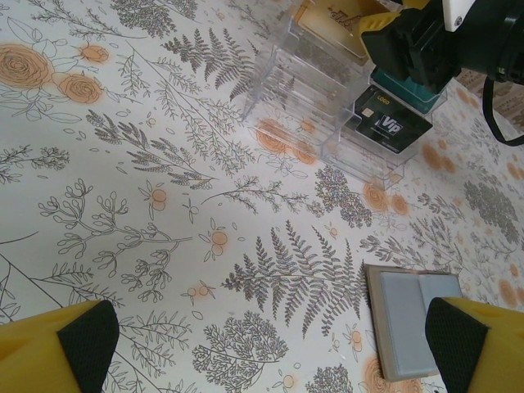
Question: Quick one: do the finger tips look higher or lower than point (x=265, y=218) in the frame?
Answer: lower

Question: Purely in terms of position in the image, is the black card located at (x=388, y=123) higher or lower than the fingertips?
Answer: higher

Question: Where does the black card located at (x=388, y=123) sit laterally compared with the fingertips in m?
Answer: right by 0.133 meters

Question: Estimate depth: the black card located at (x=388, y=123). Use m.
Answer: 0.350 meters

